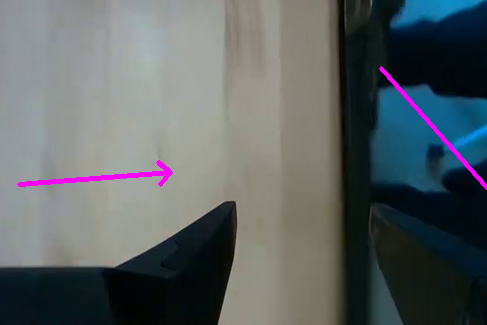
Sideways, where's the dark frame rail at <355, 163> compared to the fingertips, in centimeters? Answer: 6.1 centimetres right
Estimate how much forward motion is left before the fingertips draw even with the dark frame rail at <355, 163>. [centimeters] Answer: approximately 13.4 centimetres
